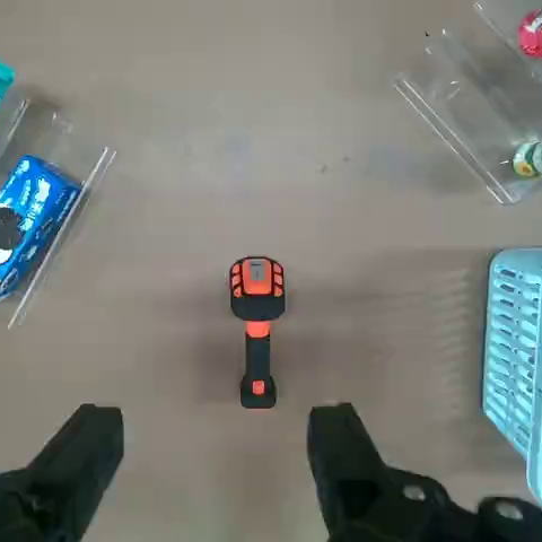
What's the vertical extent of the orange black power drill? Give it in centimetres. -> Approximately 8.8 cm.
